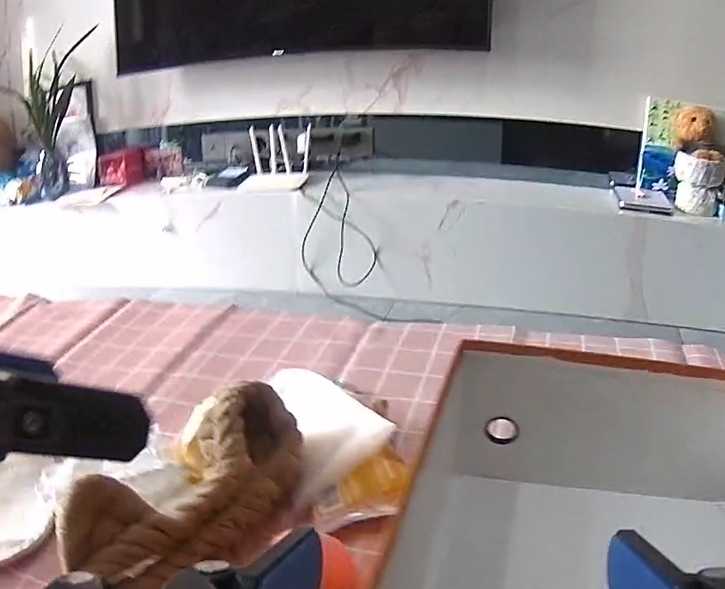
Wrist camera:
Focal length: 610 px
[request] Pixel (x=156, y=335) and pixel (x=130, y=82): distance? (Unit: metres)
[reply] The real-world distance between pixel (x=156, y=335) and pixel (x=130, y=82) is approximately 1.60 metres.
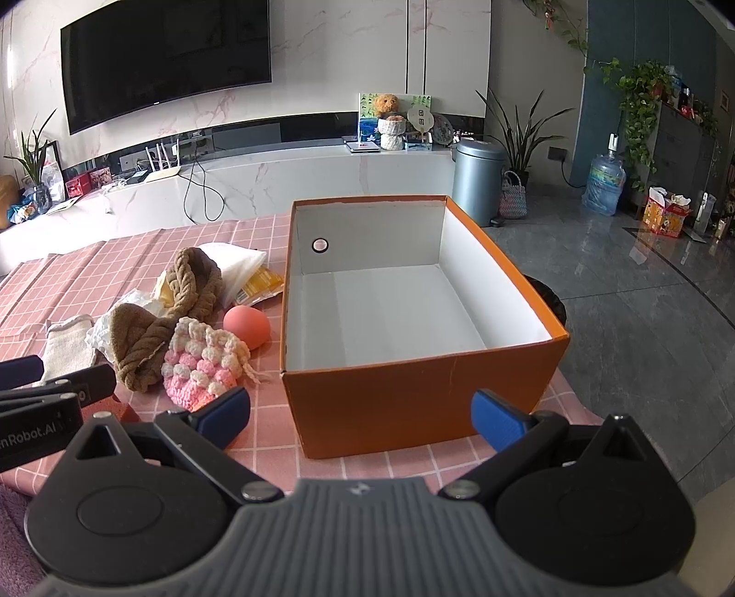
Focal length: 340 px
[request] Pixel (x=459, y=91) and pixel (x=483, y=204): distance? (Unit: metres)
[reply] The real-world distance between pixel (x=459, y=91) and pixel (x=483, y=204) is approximately 0.70 metres.
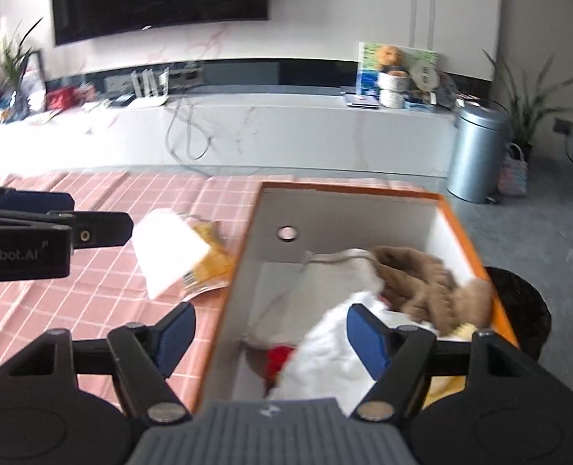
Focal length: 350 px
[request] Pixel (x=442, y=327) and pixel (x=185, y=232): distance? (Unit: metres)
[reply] The real-world distance between pixel (x=442, y=327) and pixel (x=185, y=232) is approximately 0.32 metres.
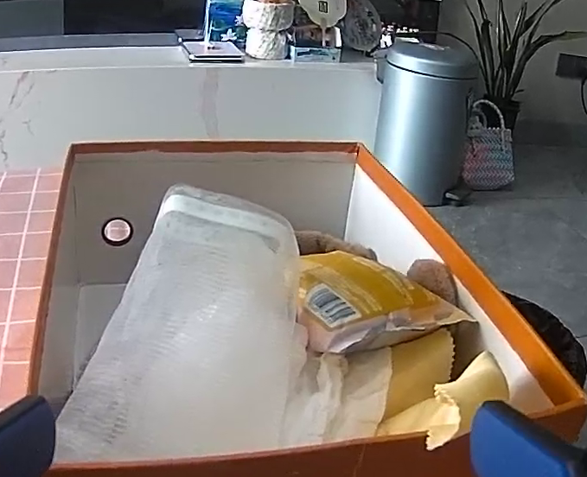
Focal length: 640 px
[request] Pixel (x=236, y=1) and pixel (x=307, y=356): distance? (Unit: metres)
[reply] The real-world distance between pixel (x=236, y=1) and pixel (x=307, y=356) is approximately 1.63 metres.
